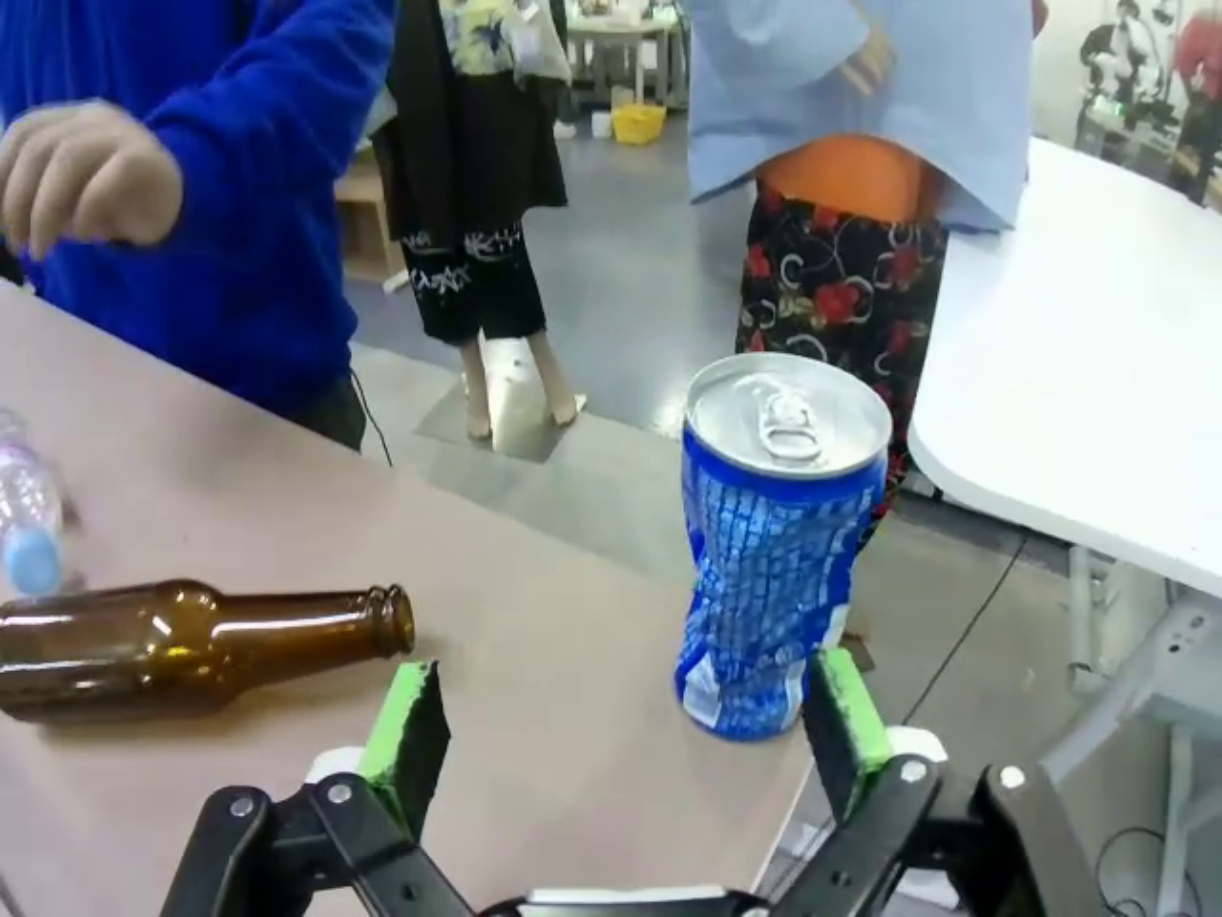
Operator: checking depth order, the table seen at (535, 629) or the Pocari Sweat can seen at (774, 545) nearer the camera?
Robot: the Pocari Sweat can
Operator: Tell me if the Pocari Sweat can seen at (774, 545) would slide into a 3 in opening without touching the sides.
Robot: yes
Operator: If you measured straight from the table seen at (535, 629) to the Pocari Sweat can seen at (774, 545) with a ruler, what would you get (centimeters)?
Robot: 13.6 cm
